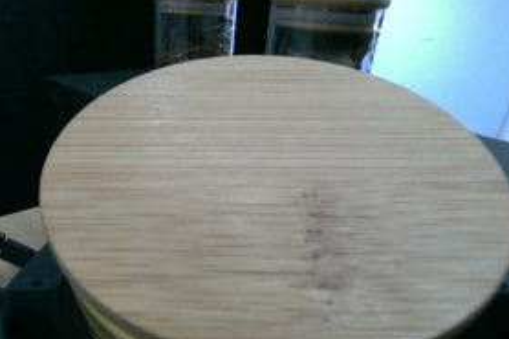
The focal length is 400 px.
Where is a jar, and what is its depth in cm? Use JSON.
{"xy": [324, 26], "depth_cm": 21.0}
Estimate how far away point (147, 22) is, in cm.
138.5
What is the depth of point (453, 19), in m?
1.475
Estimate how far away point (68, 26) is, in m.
1.208
